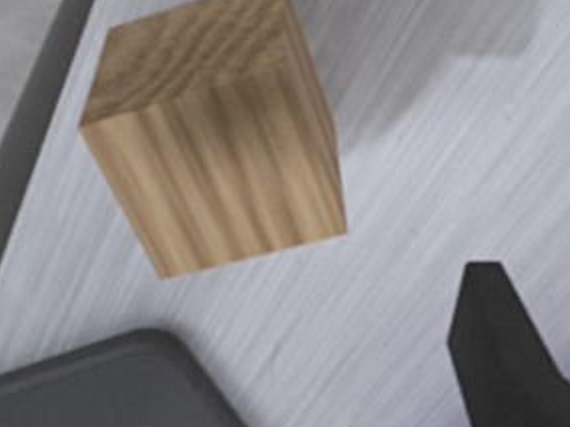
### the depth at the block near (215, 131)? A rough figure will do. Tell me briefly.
It's roughly 14 cm from the lens.

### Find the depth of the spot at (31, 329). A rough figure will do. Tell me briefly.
Approximately 22 cm.

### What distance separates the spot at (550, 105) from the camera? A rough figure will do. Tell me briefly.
About 18 cm from the camera.

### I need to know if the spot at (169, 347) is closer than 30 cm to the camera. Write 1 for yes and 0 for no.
1

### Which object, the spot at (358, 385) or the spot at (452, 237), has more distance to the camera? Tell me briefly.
The spot at (358, 385) is further.

